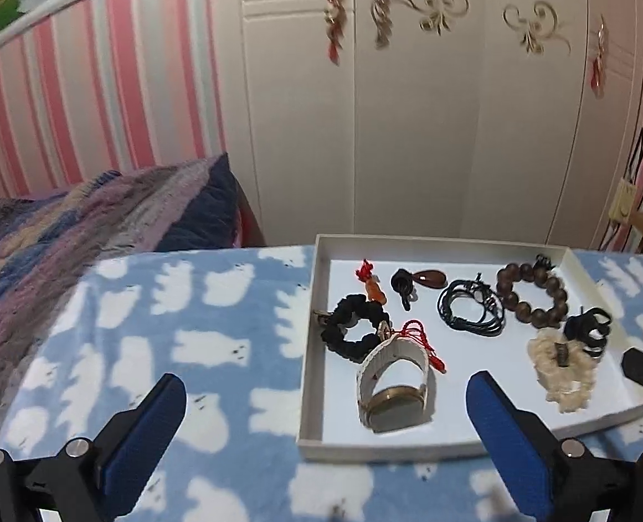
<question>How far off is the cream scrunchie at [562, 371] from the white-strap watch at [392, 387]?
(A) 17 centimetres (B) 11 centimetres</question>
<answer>A</answer>
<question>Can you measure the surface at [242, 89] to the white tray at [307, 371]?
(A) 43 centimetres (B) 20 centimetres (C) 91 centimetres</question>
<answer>C</answer>
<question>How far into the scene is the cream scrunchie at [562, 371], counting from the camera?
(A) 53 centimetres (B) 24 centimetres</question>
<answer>B</answer>
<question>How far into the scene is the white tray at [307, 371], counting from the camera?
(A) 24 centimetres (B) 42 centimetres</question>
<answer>A</answer>
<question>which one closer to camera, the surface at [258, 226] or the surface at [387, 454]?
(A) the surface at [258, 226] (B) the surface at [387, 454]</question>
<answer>B</answer>
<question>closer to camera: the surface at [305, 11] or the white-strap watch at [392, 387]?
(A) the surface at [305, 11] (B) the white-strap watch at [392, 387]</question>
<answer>B</answer>
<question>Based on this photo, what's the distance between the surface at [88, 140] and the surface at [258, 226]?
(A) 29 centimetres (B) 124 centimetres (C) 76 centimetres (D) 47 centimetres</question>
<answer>B</answer>
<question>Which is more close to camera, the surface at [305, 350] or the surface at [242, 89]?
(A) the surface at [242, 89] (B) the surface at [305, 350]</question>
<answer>B</answer>
